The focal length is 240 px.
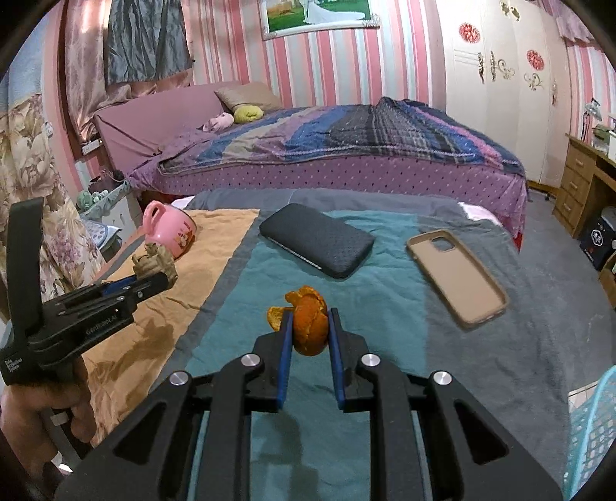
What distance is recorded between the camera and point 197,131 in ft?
4.276

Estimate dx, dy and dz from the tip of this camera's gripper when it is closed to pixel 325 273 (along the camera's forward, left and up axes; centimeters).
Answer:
(14.9, -1.8, 1.2)

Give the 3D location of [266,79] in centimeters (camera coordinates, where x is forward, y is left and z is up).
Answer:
(224.5, 50.6, 206.7)

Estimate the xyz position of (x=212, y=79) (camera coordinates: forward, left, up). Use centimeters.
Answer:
(193.1, 106.3, 190.7)

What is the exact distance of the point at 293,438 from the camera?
0.460 ft

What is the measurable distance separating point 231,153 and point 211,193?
0.555 m

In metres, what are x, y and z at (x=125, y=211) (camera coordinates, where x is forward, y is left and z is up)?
(1.118, 1.121, 0.254)

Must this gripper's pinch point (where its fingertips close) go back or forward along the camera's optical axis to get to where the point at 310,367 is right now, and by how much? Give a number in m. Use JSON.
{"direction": "forward", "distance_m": 0.060}

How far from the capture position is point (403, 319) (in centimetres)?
21.3

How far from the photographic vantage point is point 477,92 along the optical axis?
127.7 cm

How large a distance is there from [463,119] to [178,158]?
2176 millimetres

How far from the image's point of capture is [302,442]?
0.137 metres

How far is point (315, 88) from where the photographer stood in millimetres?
2219

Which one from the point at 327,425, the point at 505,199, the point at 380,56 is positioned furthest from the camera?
the point at 380,56

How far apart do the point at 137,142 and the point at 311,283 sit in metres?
1.739

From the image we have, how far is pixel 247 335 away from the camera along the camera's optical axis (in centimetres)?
22.3

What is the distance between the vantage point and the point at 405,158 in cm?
71.0

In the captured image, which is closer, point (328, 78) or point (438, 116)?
point (438, 116)

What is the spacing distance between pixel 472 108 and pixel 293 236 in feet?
7.113

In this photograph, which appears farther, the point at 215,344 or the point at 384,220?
the point at 384,220

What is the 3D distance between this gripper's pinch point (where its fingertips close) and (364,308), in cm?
11.8

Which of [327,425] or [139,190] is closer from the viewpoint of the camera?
[327,425]

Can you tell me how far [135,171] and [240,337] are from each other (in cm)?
145.6

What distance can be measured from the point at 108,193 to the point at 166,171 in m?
0.433

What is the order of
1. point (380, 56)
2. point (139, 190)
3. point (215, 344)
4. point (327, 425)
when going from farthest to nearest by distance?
point (380, 56) → point (139, 190) → point (215, 344) → point (327, 425)

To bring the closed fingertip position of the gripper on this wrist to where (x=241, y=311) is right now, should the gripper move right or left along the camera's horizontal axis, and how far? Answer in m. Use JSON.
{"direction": "left", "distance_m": 0.076}

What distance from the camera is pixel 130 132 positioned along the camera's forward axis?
1.141 m
